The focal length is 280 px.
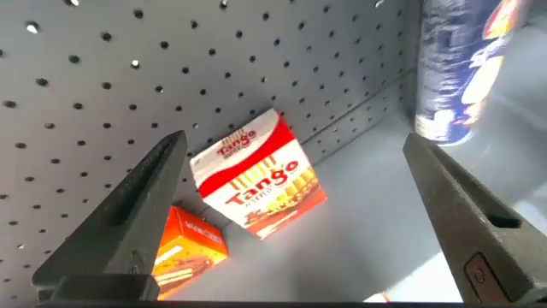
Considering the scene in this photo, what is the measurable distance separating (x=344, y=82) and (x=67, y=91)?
24.4 cm

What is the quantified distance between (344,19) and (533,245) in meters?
0.225

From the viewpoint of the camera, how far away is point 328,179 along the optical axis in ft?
1.174

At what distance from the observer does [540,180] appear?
0.915ft

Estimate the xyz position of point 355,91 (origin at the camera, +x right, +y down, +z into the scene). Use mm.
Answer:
(93, -74, 314)

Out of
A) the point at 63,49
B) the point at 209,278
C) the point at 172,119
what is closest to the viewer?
the point at 63,49

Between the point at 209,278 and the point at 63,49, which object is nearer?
the point at 63,49

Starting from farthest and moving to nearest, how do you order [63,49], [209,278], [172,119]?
[209,278]
[172,119]
[63,49]

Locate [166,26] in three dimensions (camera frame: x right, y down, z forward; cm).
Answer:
(-7.0, -8.7, 18.5)

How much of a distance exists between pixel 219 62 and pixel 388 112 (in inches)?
9.67

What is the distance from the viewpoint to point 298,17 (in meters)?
0.224

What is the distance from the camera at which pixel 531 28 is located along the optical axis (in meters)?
0.360

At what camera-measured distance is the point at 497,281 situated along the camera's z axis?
0.073 meters

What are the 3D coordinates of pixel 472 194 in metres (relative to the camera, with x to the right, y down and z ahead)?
(0.064, 0.012, 0.088)

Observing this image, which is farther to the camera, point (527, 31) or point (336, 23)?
point (527, 31)

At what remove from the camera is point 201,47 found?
0.205 metres

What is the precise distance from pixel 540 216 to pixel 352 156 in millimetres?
190

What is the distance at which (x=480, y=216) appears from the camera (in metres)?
0.080

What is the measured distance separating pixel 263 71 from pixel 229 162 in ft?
0.281

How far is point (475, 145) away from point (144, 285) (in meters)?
0.367

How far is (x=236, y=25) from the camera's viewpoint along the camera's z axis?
0.673 ft

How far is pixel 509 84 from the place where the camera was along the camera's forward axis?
340mm
